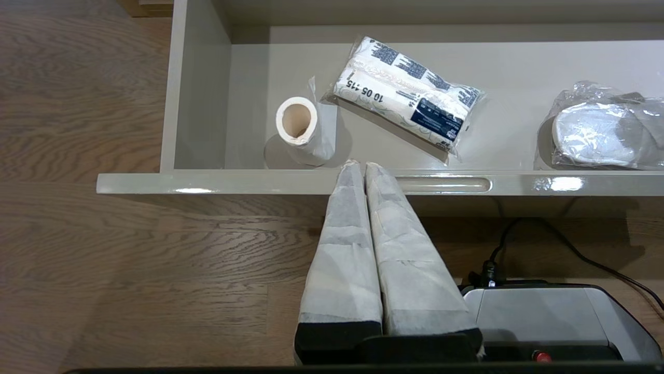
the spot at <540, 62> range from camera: 51.5cm
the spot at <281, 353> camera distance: 83.1cm
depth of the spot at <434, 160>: 49.9cm
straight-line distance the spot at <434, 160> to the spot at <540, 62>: 22.6cm
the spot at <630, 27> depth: 52.0cm
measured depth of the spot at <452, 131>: 46.3cm
